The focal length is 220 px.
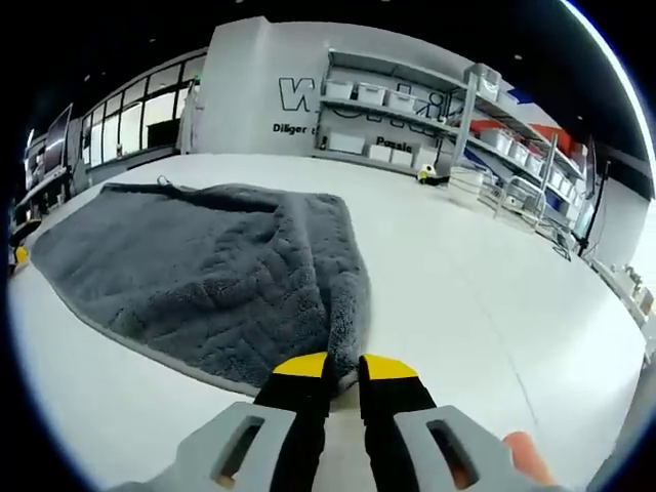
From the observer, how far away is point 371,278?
0.202m

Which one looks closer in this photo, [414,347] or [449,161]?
[414,347]

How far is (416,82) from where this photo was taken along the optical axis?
1.874 meters

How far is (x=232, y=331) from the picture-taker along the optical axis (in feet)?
0.369

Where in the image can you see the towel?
[200, 271]

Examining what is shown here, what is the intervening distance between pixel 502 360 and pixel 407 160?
7.910ft

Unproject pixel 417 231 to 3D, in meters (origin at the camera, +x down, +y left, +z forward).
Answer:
(-0.041, -0.123, 0.333)

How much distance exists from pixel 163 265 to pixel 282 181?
1.199 ft

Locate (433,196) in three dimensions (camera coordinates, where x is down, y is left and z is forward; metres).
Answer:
(-0.198, -0.301, 0.649)

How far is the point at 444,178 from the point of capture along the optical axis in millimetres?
838

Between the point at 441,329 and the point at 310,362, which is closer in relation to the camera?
the point at 310,362

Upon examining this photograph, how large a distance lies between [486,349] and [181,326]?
0.748 ft

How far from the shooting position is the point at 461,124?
163.2cm

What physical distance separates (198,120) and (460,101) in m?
3.367

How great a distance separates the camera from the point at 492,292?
213 mm

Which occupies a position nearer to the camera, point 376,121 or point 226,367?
point 226,367

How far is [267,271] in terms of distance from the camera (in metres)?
0.156

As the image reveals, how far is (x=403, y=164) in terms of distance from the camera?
2.179 meters
